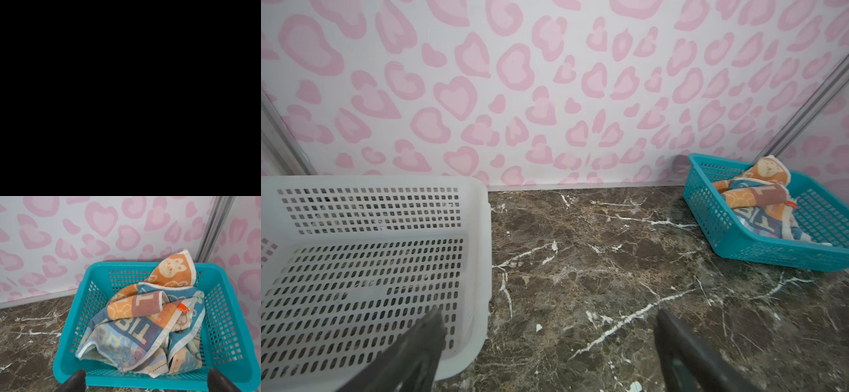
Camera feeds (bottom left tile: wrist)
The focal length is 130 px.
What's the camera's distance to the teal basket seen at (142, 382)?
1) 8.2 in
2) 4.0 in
1)
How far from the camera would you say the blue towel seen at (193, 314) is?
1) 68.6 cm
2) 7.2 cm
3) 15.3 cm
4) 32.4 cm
4)
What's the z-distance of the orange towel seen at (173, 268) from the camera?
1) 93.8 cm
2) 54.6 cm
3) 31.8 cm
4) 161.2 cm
3)
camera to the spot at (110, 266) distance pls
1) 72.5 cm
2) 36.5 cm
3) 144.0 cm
2)
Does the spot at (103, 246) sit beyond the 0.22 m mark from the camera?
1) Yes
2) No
1)
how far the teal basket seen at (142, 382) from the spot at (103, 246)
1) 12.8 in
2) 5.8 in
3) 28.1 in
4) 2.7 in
1)
